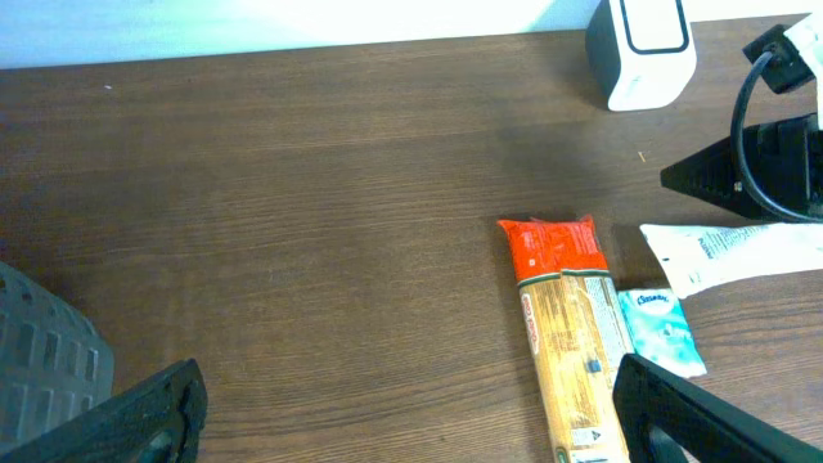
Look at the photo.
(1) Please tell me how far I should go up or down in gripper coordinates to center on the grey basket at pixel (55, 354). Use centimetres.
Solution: down 10.5 centimetres
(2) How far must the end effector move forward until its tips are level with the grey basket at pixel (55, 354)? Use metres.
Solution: about 0.121 metres
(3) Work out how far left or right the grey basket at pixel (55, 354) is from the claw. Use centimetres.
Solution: left 21.6 centimetres
